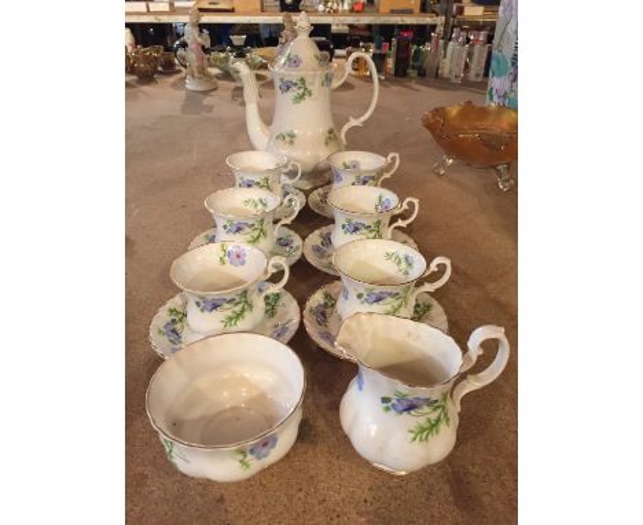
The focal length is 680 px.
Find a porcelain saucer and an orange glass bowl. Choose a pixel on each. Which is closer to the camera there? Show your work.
Porcelain saucer: pixel (182, 333), depth ≈ 63.0 cm
Orange glass bowl: pixel (476, 138), depth ≈ 95.2 cm
Comparison: 63.0 < 95.2
Closer: porcelain saucer
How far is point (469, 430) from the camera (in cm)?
56.2
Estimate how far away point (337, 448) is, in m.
0.539
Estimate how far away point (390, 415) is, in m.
0.507
